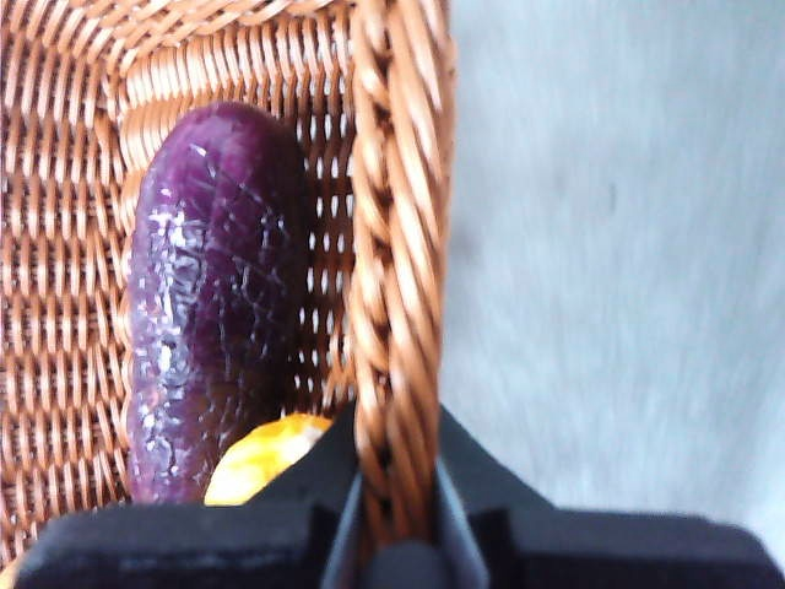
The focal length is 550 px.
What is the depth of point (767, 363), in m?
0.209
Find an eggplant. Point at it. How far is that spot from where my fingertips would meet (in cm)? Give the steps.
Where the fingertips would meet: pixel (401, 399), depth ≈ 13.4 cm
Eggplant: pixel (215, 296), depth ≈ 15.3 cm
Ahead = object depth - fingertip depth = 15.3 - 13.4 = 1.9 cm
Right of the fingertips ≈ -5.1 cm
Down from the fingertips ≈ -2.5 cm
Total distance = √(ahead² + right² + down²) = √(1.9² + (-5.1)² + (-2.5)²) = 6.0 cm
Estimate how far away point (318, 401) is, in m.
0.179
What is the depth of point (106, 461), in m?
0.229
